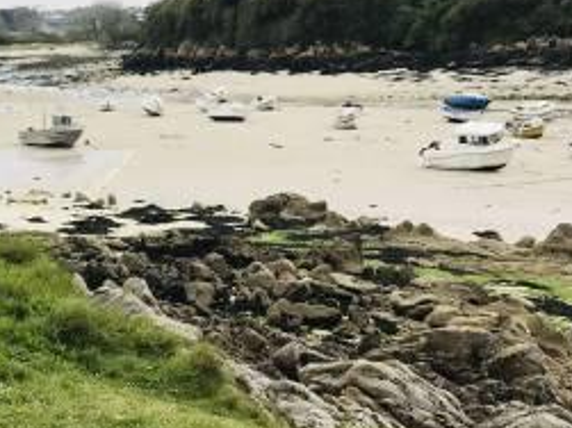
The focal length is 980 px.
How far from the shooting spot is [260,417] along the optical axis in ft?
30.8

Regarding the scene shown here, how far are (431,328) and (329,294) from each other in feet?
10.8

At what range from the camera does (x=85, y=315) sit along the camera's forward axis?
10.9 meters

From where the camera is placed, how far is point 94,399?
8985 mm

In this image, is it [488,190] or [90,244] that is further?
[488,190]

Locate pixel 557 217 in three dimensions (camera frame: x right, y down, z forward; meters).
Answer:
(8.37, 0.10, 31.97)

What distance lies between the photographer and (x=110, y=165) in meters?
42.2

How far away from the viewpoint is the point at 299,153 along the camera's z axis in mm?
46597

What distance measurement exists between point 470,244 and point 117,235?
9.39 metres

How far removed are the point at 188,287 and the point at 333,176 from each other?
73.0 ft

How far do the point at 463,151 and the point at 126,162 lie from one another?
14.3m

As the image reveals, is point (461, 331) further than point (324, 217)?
No

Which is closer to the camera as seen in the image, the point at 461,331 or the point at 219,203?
the point at 461,331

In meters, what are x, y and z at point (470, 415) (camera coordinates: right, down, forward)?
(2.16, 2.39, 12.02)

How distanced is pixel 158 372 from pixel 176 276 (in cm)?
969

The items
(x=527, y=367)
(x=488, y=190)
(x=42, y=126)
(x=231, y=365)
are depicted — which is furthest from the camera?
(x=42, y=126)

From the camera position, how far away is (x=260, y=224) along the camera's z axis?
29.0 m

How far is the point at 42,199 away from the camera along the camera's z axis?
32717 mm

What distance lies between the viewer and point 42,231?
26.5 m

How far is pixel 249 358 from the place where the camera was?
13.1 m

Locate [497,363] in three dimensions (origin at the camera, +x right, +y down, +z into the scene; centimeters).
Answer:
(283, 202, 1379)

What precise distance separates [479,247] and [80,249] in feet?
34.2

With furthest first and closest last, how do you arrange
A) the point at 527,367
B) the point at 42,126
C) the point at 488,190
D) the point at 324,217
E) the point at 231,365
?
the point at 42,126, the point at 488,190, the point at 324,217, the point at 527,367, the point at 231,365
